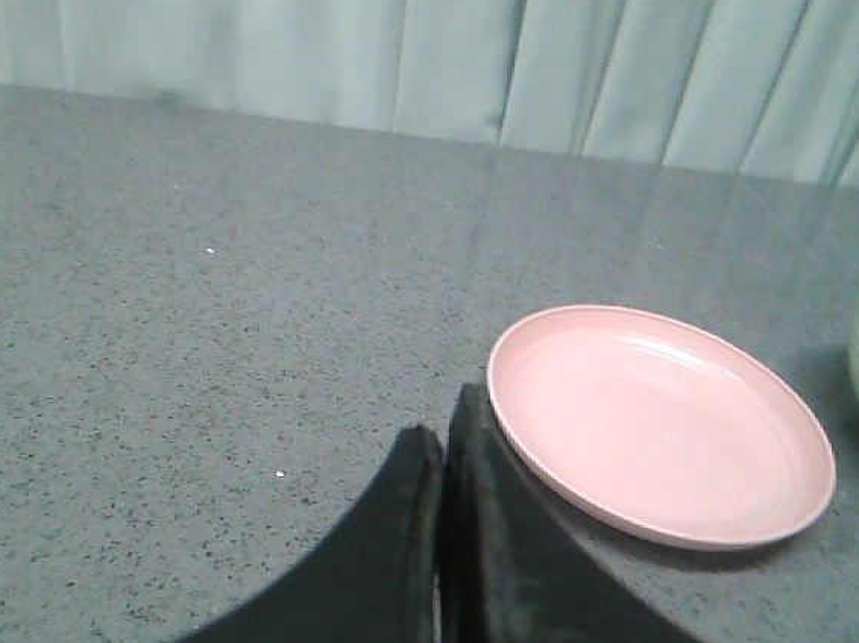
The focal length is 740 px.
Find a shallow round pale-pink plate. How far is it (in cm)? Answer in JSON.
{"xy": [660, 420], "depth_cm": 45.4}
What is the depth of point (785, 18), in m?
0.761
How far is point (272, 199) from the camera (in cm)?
62.7
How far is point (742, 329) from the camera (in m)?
0.569
